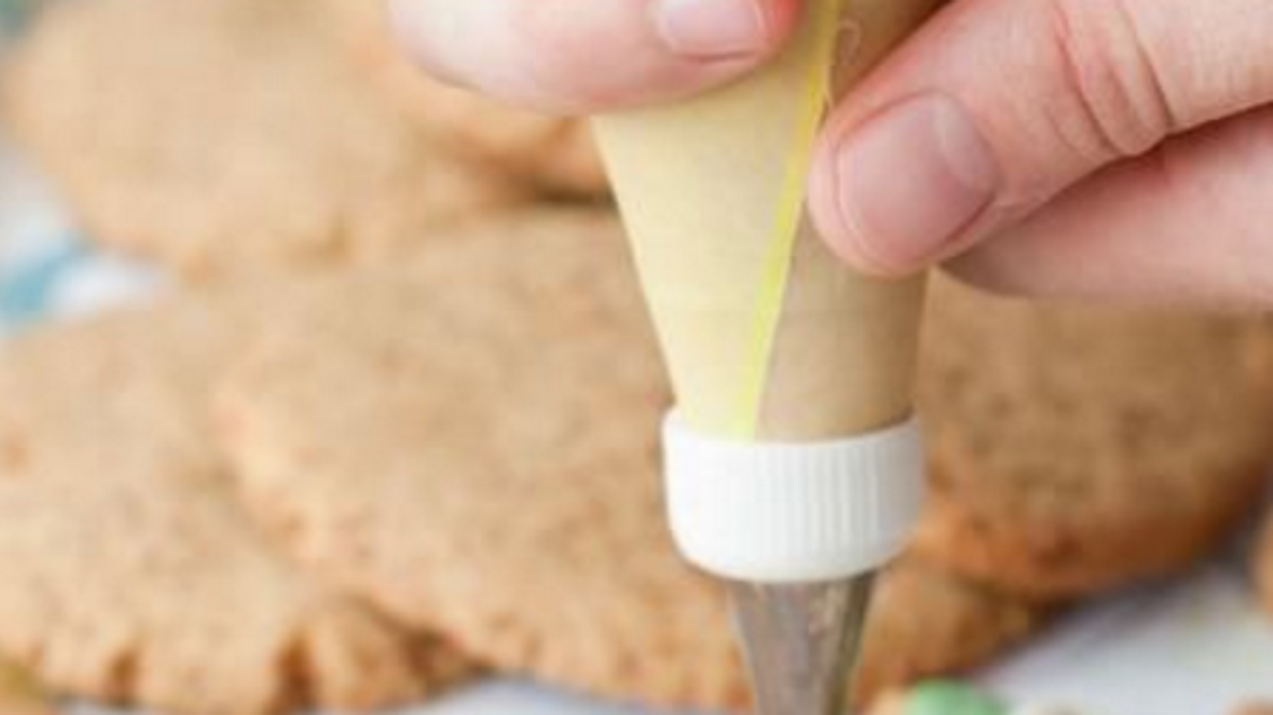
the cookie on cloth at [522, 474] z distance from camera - 51.7 cm
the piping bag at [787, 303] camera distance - 38.2 cm
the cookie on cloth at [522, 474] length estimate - 8.9 cm
